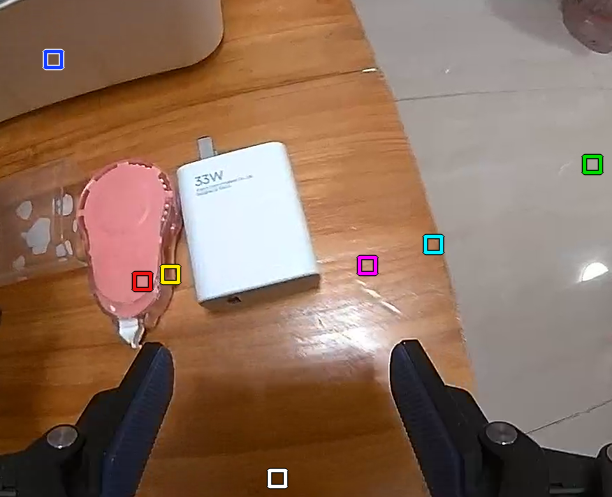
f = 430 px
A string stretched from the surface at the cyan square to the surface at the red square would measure 0.117 m.
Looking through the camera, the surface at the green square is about 0.873 m away.
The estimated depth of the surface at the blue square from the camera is 0.164 m.
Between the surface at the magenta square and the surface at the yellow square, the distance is 0.079 m.
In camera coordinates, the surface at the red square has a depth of 0.156 m.
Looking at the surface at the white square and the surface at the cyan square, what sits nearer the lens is the surface at the white square.
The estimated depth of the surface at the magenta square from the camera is 0.171 m.
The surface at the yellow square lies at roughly 0.166 m from the camera.
